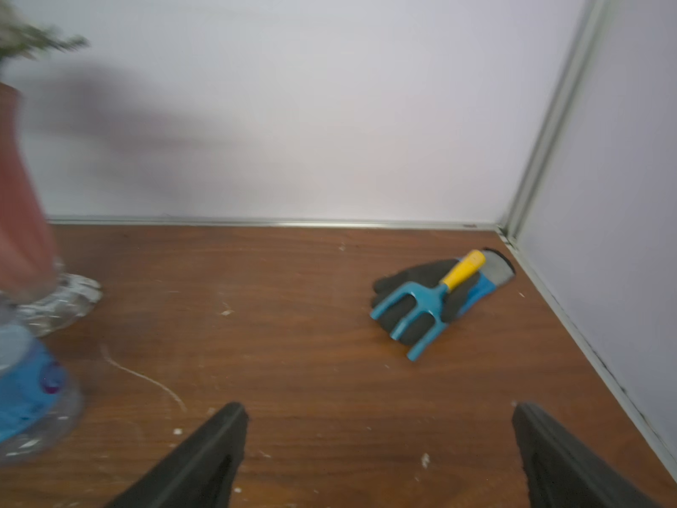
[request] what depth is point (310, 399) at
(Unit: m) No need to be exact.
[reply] 0.30 m.
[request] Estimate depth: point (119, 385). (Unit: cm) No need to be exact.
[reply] 32 cm.
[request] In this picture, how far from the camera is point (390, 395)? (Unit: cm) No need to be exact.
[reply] 30 cm.
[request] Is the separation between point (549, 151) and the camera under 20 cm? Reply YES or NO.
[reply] NO.
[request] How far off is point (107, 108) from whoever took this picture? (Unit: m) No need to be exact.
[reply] 0.48 m.
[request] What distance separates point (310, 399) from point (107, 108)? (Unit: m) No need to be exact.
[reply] 0.51 m.
